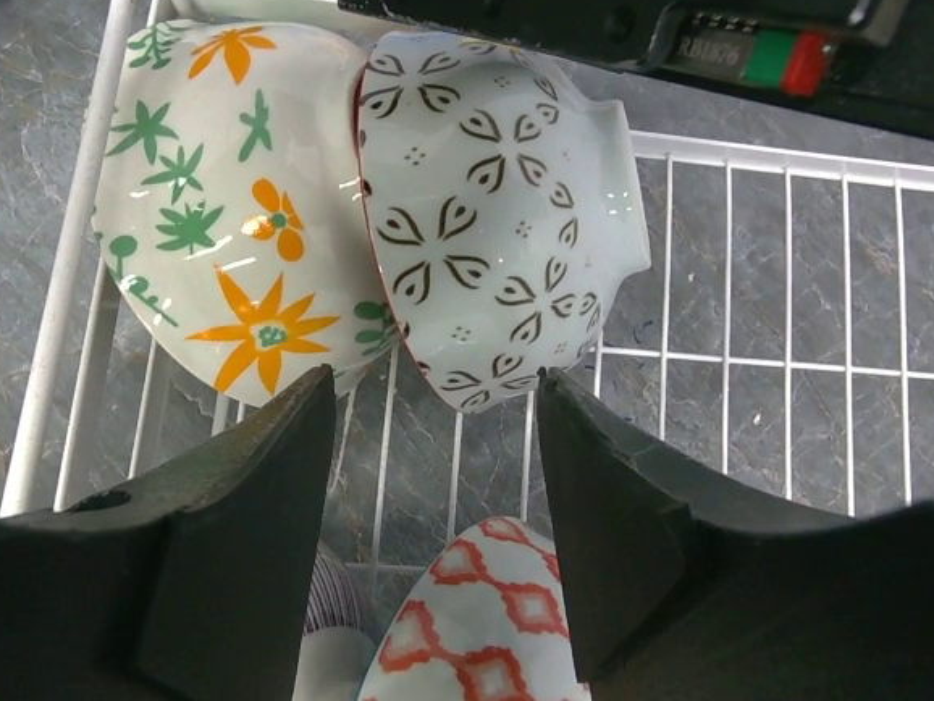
### Hey, is the leaf-patterned bowl @ <509, 231> within 0.022 m of your fingertips right now?
no

